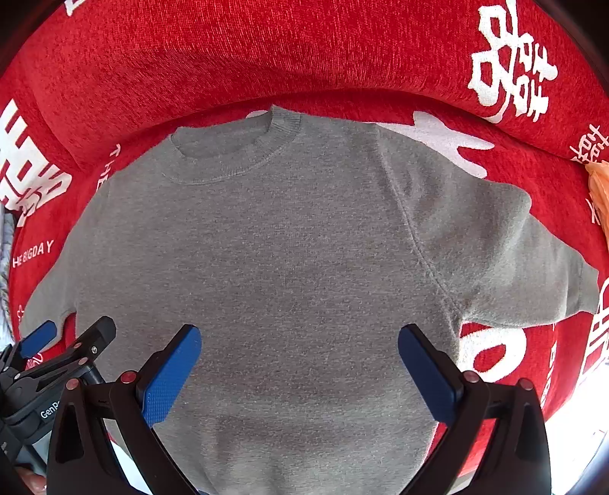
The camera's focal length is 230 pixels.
<question>Estimate the real-world distance between the surface at (113,238) and the surface at (235,352). Measure in millimeters. Number only.</question>
<answer>190</answer>
<question>Estimate the camera's range to the surface at (189,176). Measure in millimeters. Number only.</question>
<answer>209</answer>
<question>What is the depth value of the surface at (235,352)? Measure in millimeters. Number only.</question>
<answer>163</answer>
<question>Determine whether the surface at (487,272) is positioned at a distance of less than 80 mm from the camera. (yes/no)</question>
<answer>No.</answer>
